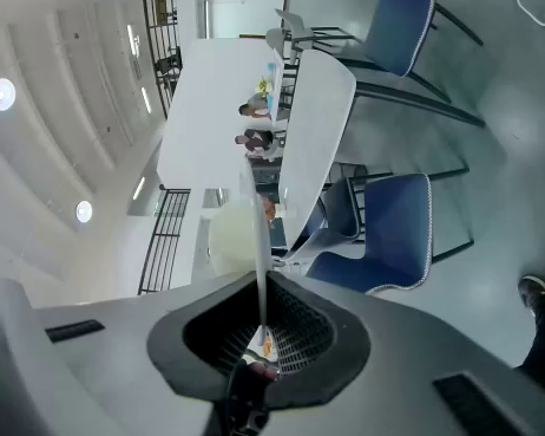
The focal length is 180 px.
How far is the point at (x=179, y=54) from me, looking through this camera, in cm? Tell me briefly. The point at (x=179, y=54) appears at a camera distance of 315.6 cm.
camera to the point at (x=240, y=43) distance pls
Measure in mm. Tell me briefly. The z-distance from the camera to the point at (x=240, y=43) is 2111 mm.
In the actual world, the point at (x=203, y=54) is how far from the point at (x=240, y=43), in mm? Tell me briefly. A string stretched from the point at (x=203, y=54) to the point at (x=240, y=43) would measure 702 mm.
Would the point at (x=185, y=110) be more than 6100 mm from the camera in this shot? No.
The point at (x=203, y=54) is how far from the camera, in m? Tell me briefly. Along the camera's viewing axis, the point at (x=203, y=54) is 2.209 m out.
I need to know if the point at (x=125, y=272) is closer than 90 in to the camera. No.
